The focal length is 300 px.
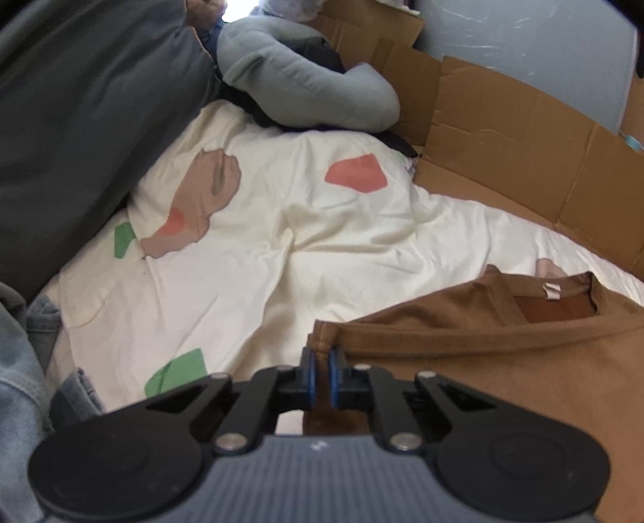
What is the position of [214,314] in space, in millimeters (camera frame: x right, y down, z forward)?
(-78, 25, 211)

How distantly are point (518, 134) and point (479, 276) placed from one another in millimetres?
343

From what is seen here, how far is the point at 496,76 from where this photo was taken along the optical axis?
1.147 feet

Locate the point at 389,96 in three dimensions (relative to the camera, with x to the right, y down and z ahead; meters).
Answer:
(0.105, -0.276, 0.371)

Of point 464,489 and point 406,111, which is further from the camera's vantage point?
point 406,111

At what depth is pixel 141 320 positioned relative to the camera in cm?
20.5

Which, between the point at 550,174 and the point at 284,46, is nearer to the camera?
the point at 284,46

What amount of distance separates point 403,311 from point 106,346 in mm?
243

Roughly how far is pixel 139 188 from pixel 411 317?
0.332 metres

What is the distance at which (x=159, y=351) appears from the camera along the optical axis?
7.33 inches

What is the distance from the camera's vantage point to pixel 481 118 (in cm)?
41.9

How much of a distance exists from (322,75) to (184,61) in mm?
182

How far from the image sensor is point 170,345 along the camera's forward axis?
7.46 inches

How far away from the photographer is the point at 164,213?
0.298 m

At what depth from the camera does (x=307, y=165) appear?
0.294 m

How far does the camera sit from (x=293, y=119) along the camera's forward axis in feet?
1.094

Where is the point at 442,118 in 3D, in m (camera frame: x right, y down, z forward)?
(0.233, -0.308, 0.465)

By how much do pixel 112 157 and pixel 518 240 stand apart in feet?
1.659

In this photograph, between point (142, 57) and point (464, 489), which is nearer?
point (464, 489)

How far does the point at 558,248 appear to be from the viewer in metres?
0.332

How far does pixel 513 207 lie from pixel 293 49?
0.460m

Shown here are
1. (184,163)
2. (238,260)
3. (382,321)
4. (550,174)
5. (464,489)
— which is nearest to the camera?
(464,489)

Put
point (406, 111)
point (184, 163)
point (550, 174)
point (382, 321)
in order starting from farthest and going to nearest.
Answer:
point (406, 111)
point (550, 174)
point (184, 163)
point (382, 321)
